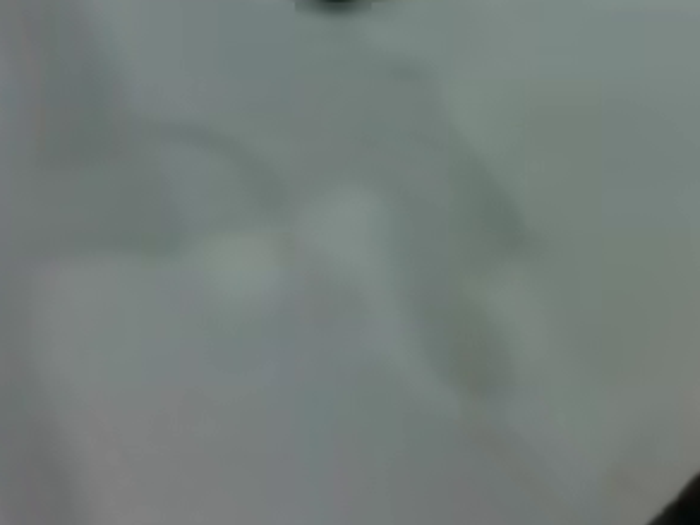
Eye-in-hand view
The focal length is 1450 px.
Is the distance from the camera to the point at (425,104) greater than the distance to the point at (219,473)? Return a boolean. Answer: true
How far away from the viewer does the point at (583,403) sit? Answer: 25.6cm
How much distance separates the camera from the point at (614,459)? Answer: 25.1cm
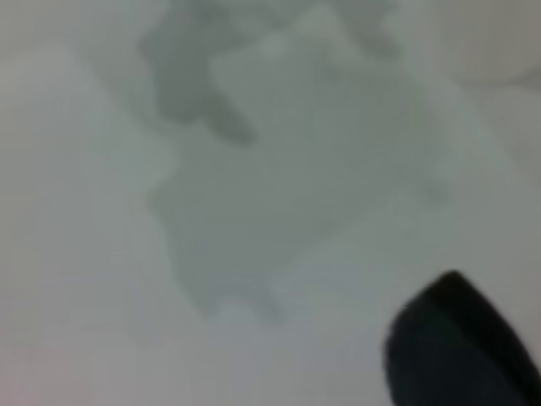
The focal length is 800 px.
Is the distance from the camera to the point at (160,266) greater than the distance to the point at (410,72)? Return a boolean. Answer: false
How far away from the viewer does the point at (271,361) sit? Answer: 26.1cm
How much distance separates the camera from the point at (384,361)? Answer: 25.5cm
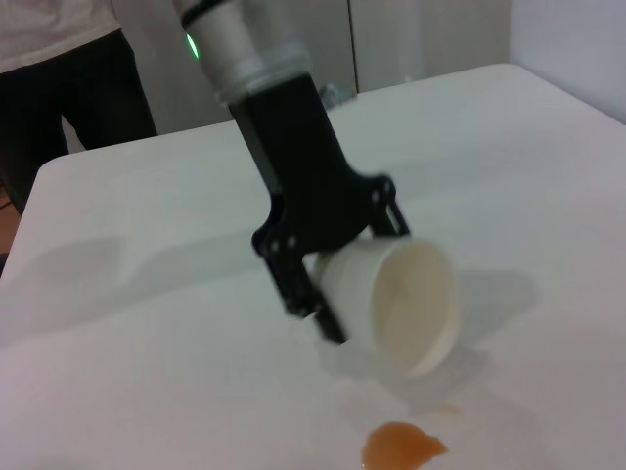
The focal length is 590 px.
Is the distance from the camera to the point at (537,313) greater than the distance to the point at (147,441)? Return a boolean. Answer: true
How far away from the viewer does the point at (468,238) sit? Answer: 49.3cm
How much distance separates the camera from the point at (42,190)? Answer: 65.2cm
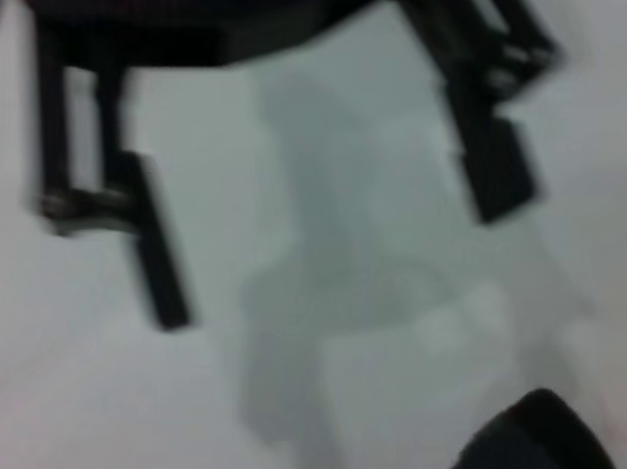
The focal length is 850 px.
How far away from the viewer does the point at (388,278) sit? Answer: 28.8cm
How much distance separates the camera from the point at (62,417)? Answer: 26.8cm
